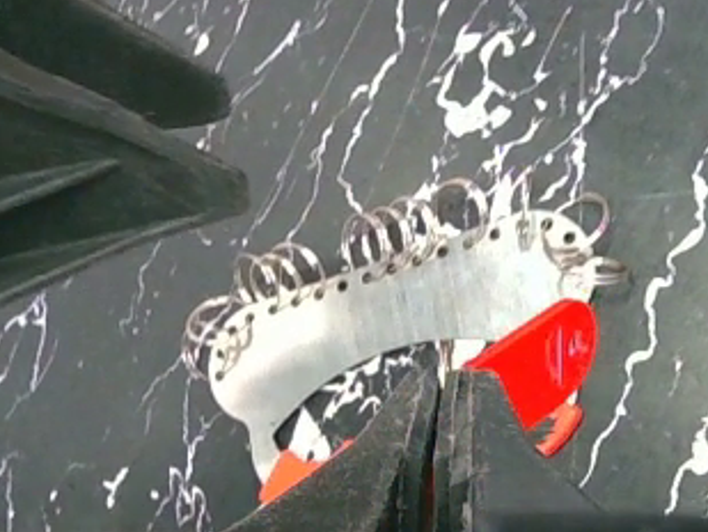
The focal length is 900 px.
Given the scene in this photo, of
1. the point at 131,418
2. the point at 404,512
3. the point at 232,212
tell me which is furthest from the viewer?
the point at 131,418

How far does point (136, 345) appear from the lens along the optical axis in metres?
0.374

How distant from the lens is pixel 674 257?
0.274 metres

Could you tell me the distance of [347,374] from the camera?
323mm

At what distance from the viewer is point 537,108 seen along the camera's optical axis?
0.311 meters

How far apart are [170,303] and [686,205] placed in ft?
0.667

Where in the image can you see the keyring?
(399, 299)

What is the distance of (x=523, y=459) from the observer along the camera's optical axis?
0.098m

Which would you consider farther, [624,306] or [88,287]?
[88,287]

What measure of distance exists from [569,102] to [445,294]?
79 mm

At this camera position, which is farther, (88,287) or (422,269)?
(88,287)

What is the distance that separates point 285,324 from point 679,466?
0.150m

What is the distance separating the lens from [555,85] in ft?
1.016

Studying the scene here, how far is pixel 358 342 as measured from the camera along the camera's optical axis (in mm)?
321

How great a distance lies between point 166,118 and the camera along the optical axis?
0.282 metres

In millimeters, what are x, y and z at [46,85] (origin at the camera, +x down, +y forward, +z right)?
(-39, 206, -65)

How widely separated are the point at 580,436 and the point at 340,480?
0.196 meters

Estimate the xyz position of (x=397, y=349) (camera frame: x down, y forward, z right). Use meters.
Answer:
(0.029, 0.315, 0.016)
